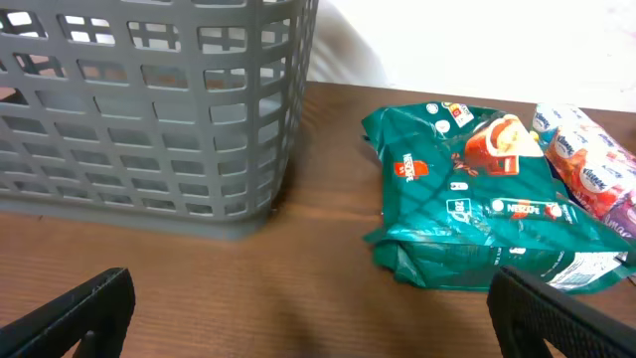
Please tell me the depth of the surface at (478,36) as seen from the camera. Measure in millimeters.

532 mm

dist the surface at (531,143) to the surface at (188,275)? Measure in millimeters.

302 mm

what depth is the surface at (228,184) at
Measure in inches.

9.2 in

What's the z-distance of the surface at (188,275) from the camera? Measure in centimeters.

26.7 cm

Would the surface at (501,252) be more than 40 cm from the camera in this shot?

No

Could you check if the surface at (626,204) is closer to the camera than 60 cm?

Yes

